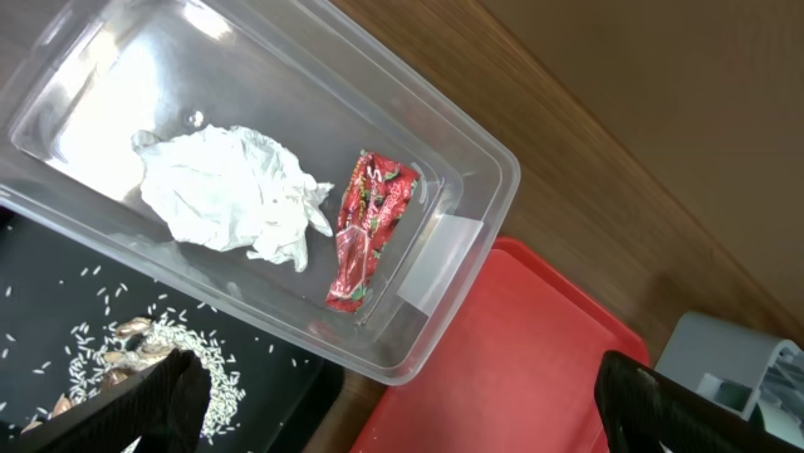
Measured from the fingertips, the red-and-white wrapper is two hundred fifty-four millimetres away.
The gap between the jaw tips and the crumpled napkin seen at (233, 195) is about two hundred thirty-eight millimetres.
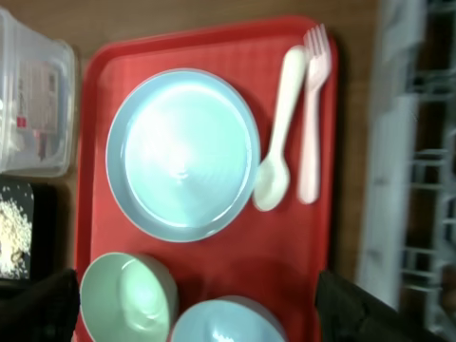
Measured from the fingertips, the spoon is two hundred twenty-six millimetres away.
The gap between the jaw tips and the plate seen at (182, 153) is about two hundred sixty millimetres.
